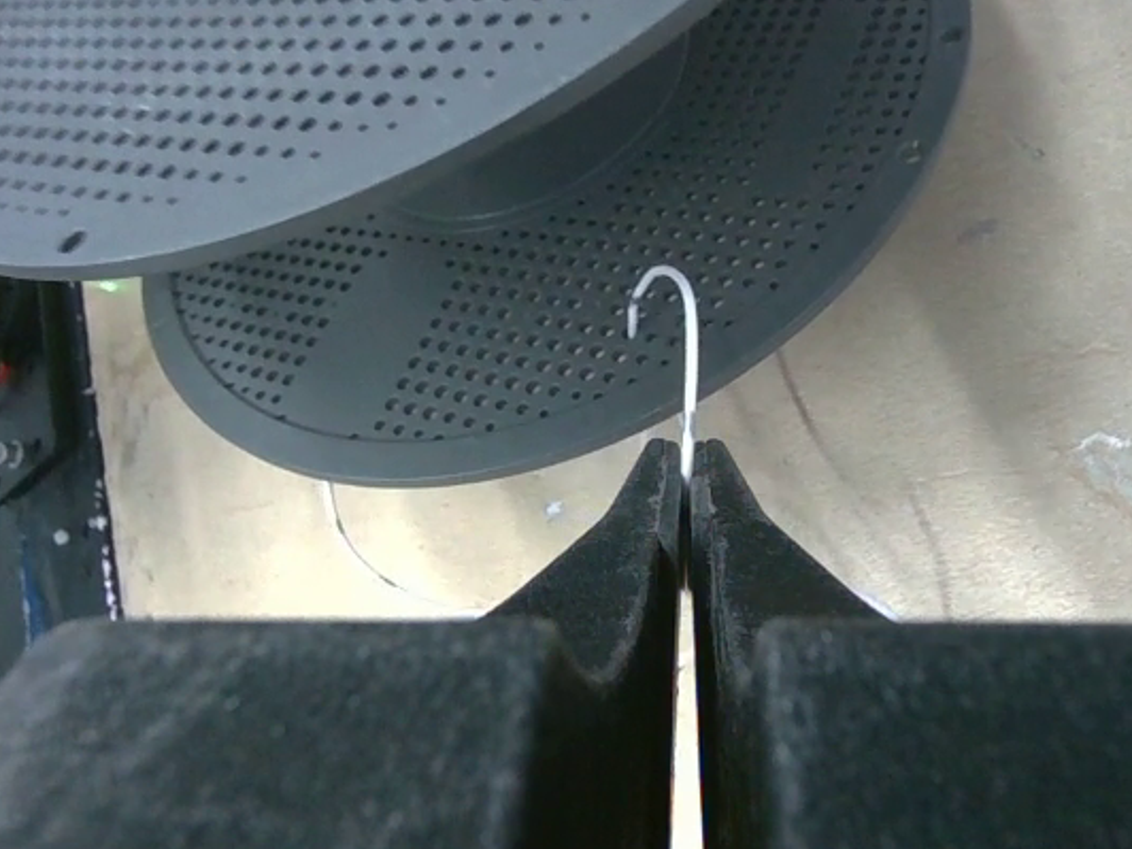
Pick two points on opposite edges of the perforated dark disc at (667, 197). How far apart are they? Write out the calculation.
True size ≈ 15.7 cm
Edges: (241, 445), (966, 24)
Apparent size = √((966 − 241)² + (445 − 24)²) = 838 px
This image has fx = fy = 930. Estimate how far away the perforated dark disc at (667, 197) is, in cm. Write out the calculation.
Distance from the camera = focal length × true size / apparent size = 930 × 15.7 / 838 = 17.4 cm
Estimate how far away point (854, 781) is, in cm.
3.1
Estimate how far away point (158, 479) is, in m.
0.380
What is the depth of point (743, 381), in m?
0.236
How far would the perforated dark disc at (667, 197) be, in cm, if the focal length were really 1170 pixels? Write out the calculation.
Distance from the camera = focal length × true size / apparent size = 1170 × 15.7 / 838 = 21.9 cm
